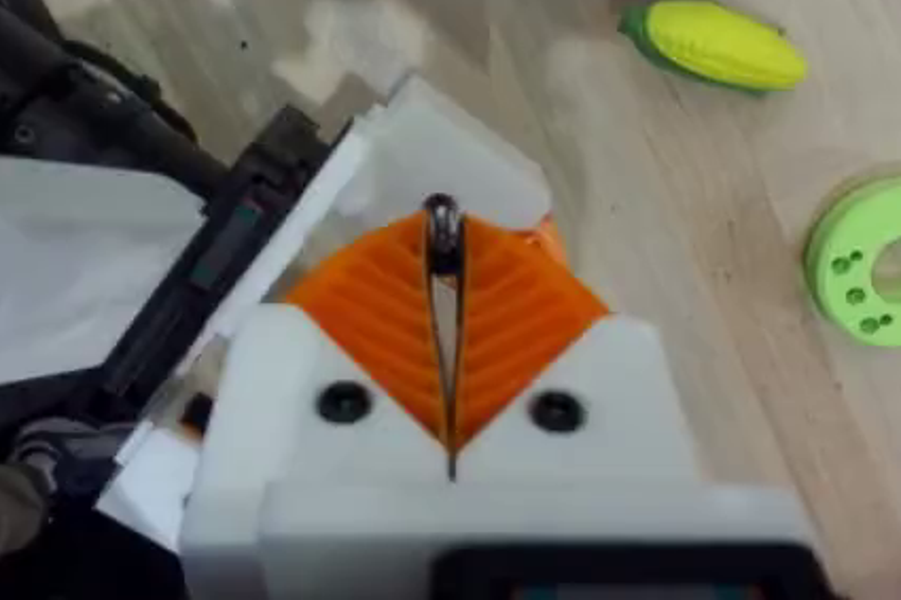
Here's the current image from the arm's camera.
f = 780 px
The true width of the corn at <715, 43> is 3.4 centimeters.
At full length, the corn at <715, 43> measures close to 9.2 centimeters.
